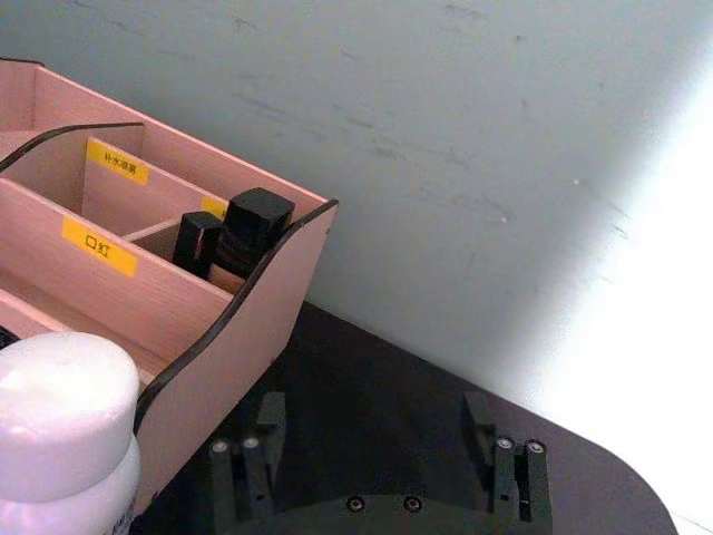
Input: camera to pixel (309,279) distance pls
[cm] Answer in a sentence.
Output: Pixel (309,279) lies at roughly 33.7cm from the camera.
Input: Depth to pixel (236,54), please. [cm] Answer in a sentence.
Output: Pixel (236,54) lies at roughly 39.3cm from the camera.
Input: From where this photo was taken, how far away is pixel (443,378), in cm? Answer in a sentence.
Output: From the viewpoint of this photo, pixel (443,378) is 41.3cm away.
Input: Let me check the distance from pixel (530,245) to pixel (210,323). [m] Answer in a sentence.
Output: Measured point to point, pixel (530,245) and pixel (210,323) are 0.277m apart.
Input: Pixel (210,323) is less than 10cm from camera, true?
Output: no
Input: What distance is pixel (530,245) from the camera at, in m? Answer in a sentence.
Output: In camera coordinates, pixel (530,245) has a depth of 0.380m.
